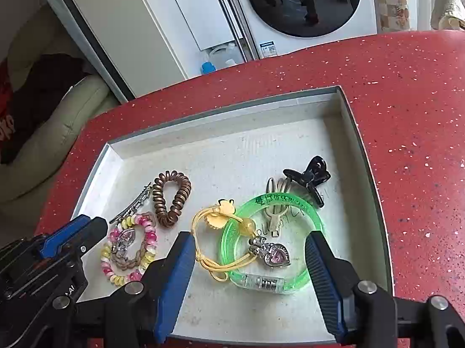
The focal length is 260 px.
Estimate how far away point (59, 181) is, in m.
0.37
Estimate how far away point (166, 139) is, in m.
0.29
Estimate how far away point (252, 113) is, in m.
0.26
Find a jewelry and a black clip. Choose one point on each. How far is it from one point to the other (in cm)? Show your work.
Jewelry: at (167, 219), depth ≈ 21.5 cm
Black clip: at (315, 175), depth ≈ 19.1 cm
Offset in the image plane ≈ 12.6 cm
Depth offset = 21.5 - 19.1 = 2.4 cm
Distance = √(offset in the image plane² + depth offset²) = √(12.6² + 2.4²) = 12.8 cm
